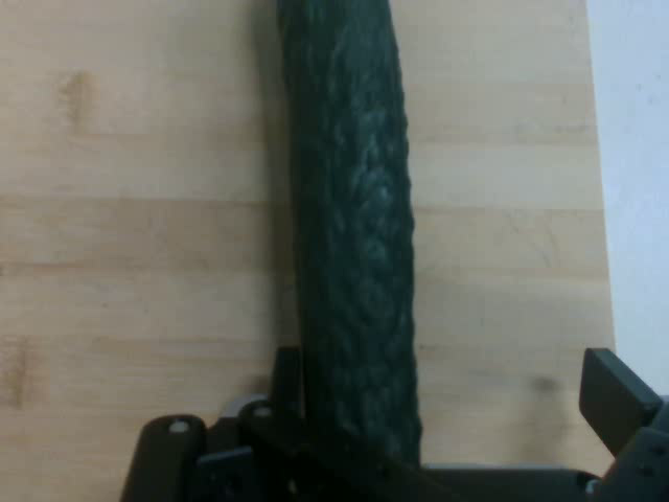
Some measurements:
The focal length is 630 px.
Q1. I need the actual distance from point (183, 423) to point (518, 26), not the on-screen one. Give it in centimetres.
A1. 18.7 centimetres

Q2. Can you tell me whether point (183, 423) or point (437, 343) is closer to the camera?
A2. point (183, 423)

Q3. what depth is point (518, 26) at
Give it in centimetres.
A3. 23.4 centimetres

